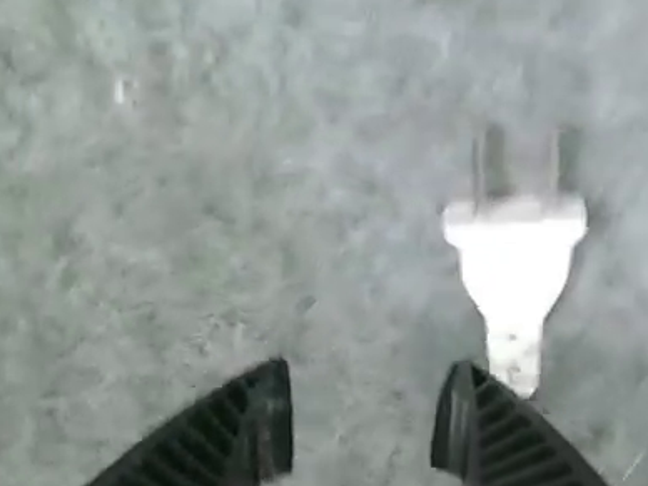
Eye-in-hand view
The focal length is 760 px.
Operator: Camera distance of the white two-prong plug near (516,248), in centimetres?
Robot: 15.1 centimetres
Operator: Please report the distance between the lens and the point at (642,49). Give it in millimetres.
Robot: 133 millimetres
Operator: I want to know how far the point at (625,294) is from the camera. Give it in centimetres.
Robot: 15.5 centimetres
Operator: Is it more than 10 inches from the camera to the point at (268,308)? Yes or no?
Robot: no
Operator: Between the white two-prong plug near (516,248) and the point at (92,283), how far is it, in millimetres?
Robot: 90 millimetres
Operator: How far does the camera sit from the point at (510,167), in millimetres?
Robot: 145 millimetres
